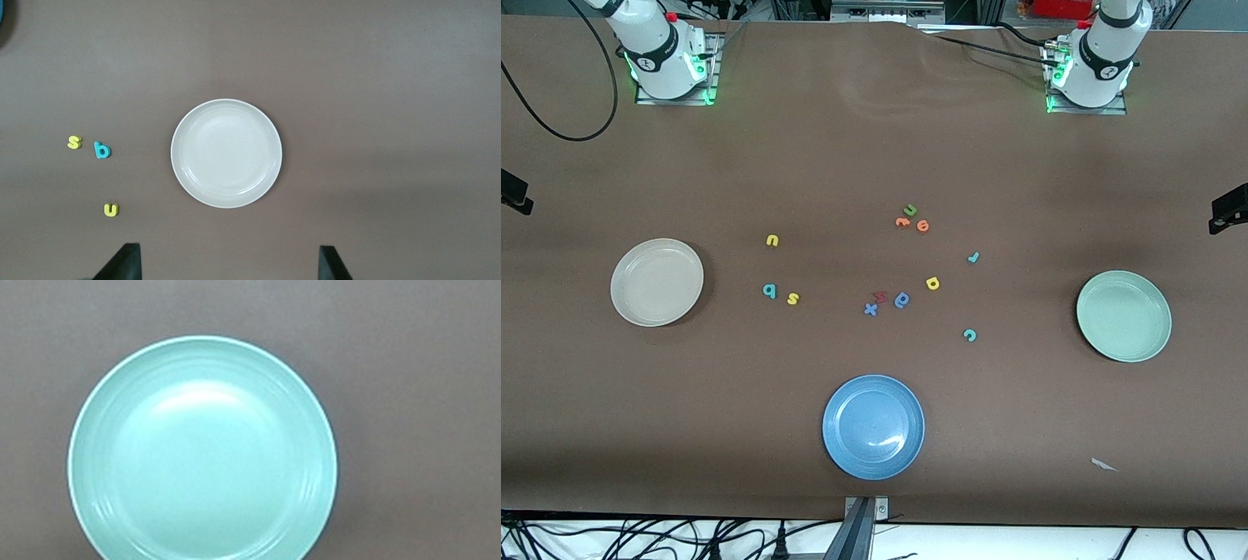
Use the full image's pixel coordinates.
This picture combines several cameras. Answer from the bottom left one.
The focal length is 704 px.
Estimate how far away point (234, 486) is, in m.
0.54
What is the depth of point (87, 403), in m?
0.51
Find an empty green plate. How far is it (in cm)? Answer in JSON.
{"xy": [203, 468], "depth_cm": 53.2}
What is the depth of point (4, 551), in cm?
54.6
